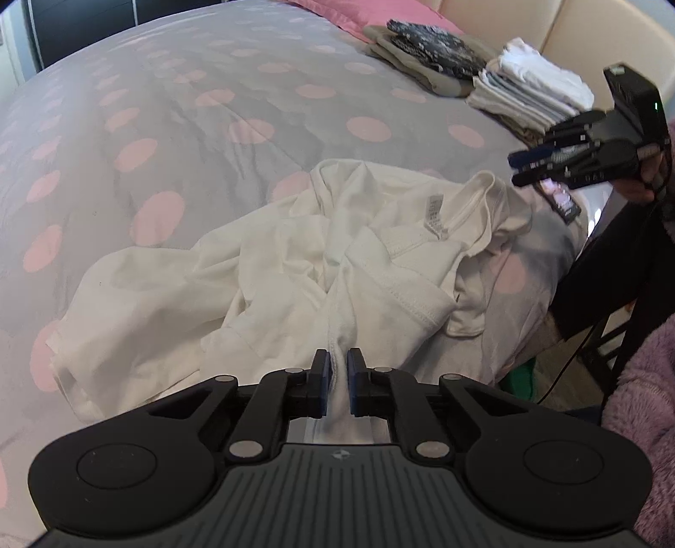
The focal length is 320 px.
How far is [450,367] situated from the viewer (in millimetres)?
266

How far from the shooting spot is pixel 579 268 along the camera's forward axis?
1.155ft

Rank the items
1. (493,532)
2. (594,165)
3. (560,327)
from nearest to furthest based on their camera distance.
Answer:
1. (493,532)
2. (594,165)
3. (560,327)

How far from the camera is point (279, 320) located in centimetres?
19.5

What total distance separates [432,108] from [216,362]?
1.873 ft

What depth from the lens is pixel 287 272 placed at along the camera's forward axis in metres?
0.229

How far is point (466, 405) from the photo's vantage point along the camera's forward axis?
0.074 m

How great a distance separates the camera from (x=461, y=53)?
583 mm

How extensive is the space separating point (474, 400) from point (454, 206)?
232mm

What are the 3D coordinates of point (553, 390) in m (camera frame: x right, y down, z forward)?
(0.643, 0.342, 0.741)

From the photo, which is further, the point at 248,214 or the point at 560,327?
the point at 560,327

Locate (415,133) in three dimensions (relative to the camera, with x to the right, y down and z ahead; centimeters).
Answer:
(12.3, -22.5, 46.4)

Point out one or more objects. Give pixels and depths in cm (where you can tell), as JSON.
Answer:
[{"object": "polka-dot bed", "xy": [210, 123], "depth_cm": 41.7}, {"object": "garment", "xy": [338, 261]}, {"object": "crumpled white T-shirt", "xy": [295, 261], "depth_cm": 23.5}, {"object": "pillow", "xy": [360, 12], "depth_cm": 78.3}]

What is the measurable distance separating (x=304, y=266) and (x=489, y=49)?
3.286ft

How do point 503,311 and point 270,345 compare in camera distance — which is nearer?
point 270,345

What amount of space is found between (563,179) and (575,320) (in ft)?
0.720

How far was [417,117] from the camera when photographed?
49.8 cm

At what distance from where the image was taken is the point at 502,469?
4.9 centimetres
